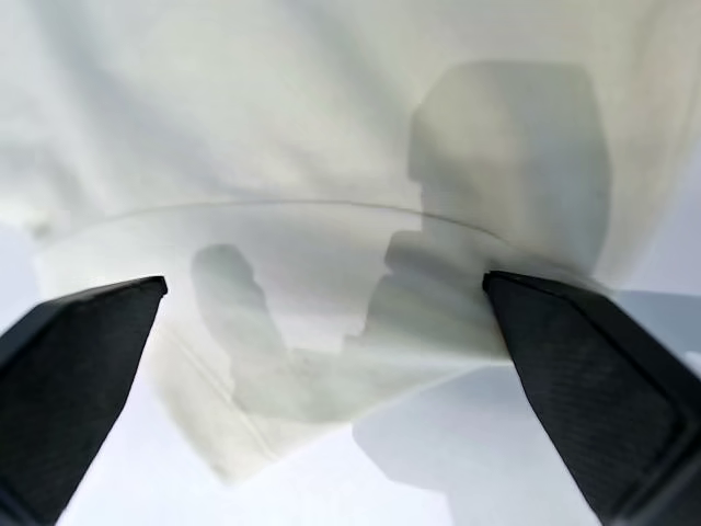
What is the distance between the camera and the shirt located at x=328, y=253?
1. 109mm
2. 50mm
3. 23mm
1
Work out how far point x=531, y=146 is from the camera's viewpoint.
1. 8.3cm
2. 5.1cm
1
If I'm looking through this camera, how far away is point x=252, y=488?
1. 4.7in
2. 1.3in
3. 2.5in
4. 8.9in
1
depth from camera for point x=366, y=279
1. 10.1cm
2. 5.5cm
1
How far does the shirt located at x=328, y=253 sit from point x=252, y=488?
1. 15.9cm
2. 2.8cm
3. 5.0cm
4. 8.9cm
4
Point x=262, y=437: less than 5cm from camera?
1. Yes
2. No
2
